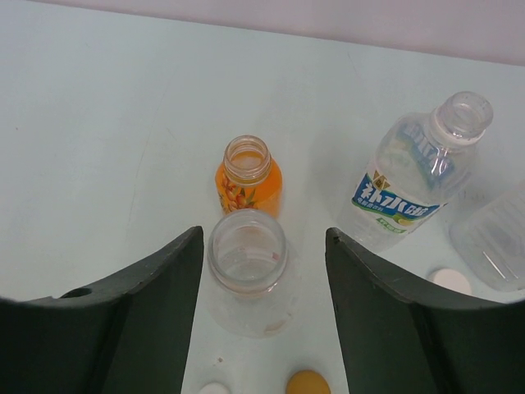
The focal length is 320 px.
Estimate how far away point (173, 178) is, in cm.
38.0
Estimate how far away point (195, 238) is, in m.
0.132
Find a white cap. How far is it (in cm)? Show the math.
Pixel: (451, 279)
Endpoints: (432, 273), (470, 285)
Size in pixels = √((470 − 432)² + (285 − 273)²) = 40 px
Actual size ≈ 3.8 cm
Distance from the camera = focal length × actual size ÷ size in pixels = 320 × 3.8 ÷ 40 = 30.4 cm
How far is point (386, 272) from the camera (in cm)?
9.1
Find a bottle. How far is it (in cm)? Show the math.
Pixel: (420, 166)
Endpoints: (379, 146), (458, 191)
Size in pixels = √((458 − 379)² + (191 − 146)²) = 91 px
Actual size ≈ 6.2 cm
Distance from the camera = focal length × actual size ÷ size in pixels = 320 × 6.2 ÷ 91 = 21.8 cm
